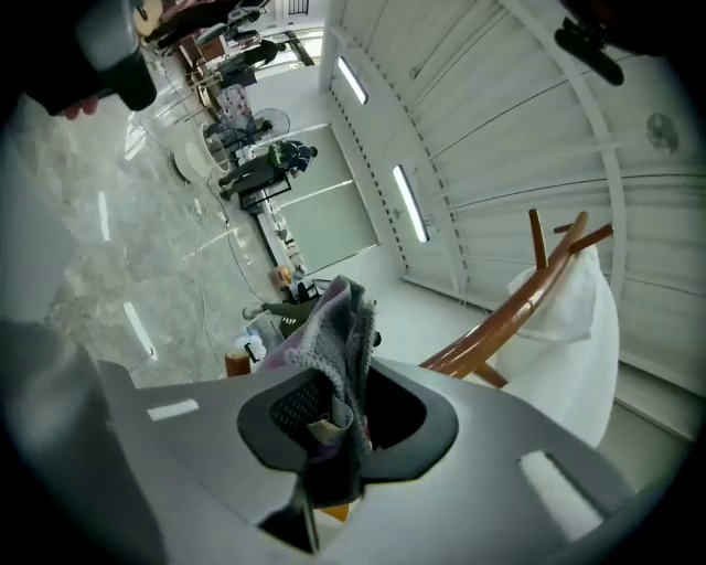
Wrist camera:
i need the depth for the spot at column 383, row 141
Answer in metres. No need to be exact. Number only. Answer: 2.5
Which is at a greater distance from the camera, the spot at column 457, row 160 or the spot at column 330, row 139? Answer: spot at column 330, row 139
From where this photo was taken, how far away is the spot at column 442, row 226? Answer in metres. No need to be exact. Number only. Answer: 2.0
Camera distance of the spot at column 440, row 184? Answer in metres. No need to be exact. Number only. Answer: 1.9
Relative to the camera, is the spot at column 488, row 302 nearer than the spot at column 305, row 253? Write 1 for yes and 0 for no. Answer: 1
If you measured straight from the spot at column 330, row 139 to the spot at column 442, row 226 with a ruler, what would you get? Answer in metres. No need to be exact. Number only. Answer: 3.4
